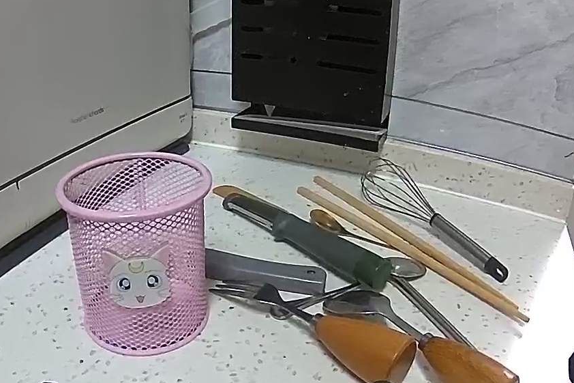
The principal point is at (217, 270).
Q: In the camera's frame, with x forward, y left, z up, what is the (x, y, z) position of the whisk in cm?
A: (51.2, -18.5, 8.5)
